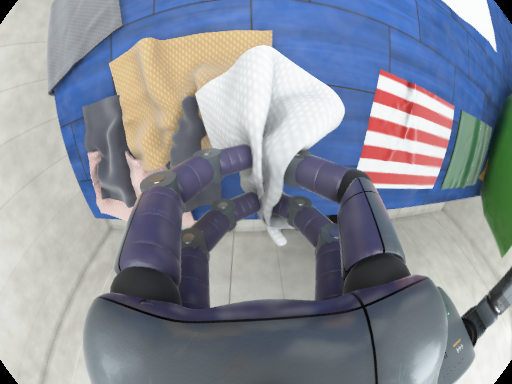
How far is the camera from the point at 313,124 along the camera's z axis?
0.115 metres

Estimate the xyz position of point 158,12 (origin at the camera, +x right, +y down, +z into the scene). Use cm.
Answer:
(-13.8, -25.4, 14.4)

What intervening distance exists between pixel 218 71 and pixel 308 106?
0.126 meters

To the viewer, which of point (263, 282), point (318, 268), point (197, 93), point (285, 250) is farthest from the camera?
point (285, 250)

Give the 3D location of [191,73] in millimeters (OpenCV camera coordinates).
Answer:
(-83, -152, 193)

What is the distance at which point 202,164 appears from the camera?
0.105 meters

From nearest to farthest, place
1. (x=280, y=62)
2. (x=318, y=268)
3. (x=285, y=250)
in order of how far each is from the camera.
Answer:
(x=318, y=268)
(x=280, y=62)
(x=285, y=250)

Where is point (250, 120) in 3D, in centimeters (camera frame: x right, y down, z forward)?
(-0.4, -4.7, 11.5)

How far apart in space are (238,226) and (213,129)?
121.8 centimetres

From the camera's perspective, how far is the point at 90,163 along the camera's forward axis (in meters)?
0.234

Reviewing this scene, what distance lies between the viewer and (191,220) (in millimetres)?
325

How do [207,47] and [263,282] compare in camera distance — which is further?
[263,282]

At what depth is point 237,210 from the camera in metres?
0.143

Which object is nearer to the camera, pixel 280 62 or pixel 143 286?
pixel 143 286

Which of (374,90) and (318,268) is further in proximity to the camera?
(374,90)

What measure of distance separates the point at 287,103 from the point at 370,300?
0.138 meters

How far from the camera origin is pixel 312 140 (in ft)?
0.369

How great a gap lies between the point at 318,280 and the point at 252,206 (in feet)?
0.262

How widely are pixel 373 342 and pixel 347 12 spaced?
13.15 inches

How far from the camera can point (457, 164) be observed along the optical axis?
0.279 metres

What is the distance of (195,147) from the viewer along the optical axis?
0.666 feet

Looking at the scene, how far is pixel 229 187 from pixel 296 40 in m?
0.249

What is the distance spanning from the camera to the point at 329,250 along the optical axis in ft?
0.329
